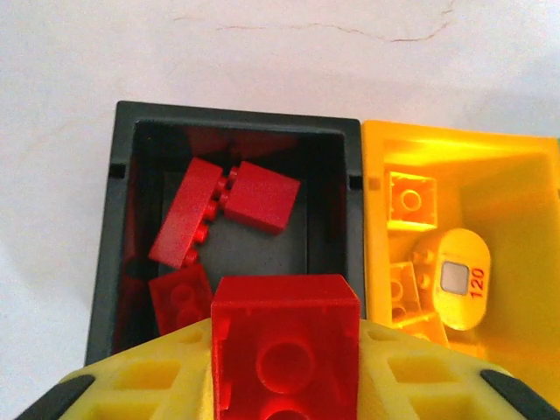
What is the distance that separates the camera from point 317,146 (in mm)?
188

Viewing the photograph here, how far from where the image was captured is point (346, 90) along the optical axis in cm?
27.0

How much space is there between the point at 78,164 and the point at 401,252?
0.229 metres

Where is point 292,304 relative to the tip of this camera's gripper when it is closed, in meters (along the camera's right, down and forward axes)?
(0.001, -0.015, -0.022)

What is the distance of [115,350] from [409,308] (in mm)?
168

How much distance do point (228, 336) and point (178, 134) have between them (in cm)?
12.7

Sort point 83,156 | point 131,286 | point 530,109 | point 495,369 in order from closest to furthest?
point 495,369
point 131,286
point 83,156
point 530,109

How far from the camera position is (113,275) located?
0.145 meters

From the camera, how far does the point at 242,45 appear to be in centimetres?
26.3

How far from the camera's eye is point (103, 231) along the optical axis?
0.484ft

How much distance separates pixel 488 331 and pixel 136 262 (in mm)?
227

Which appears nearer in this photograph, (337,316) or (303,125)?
(337,316)

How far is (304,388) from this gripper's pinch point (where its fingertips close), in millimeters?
21

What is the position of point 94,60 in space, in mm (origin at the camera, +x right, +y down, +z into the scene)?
(-132, -106, 242)

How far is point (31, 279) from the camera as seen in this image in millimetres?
209

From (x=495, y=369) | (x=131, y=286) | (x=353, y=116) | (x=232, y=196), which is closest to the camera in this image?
(x=495, y=369)

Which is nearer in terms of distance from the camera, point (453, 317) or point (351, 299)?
point (351, 299)

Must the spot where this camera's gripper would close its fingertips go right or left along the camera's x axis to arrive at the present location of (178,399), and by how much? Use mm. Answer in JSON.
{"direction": "left", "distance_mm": 18}

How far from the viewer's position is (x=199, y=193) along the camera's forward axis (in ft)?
0.661

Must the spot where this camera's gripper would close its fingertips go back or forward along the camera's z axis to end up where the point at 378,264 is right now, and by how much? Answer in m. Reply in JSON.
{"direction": "forward", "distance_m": 0.070}

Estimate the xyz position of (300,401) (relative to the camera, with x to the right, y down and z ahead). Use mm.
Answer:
(4, 41, 74)

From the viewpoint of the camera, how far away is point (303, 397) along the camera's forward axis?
7.4cm

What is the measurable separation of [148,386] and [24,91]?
0.805ft

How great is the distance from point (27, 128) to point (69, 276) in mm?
104

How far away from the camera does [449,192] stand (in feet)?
0.845

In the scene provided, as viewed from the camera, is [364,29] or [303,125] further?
[364,29]

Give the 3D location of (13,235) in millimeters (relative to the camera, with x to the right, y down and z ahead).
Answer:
(-166, 16, 212)
